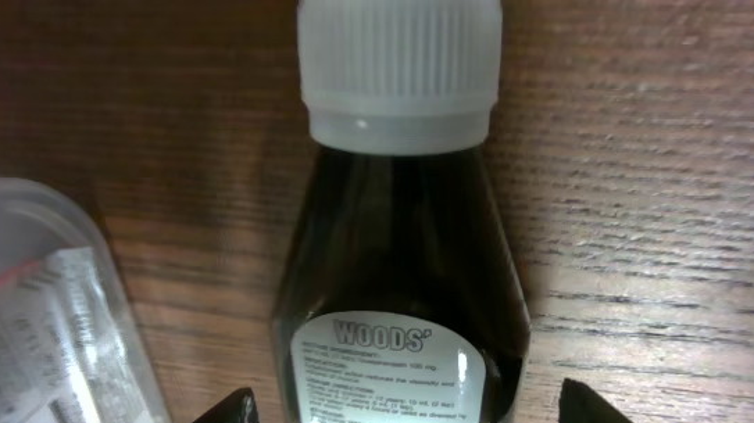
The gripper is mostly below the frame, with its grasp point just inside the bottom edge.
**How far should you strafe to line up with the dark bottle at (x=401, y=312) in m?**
Right 0.002 meters

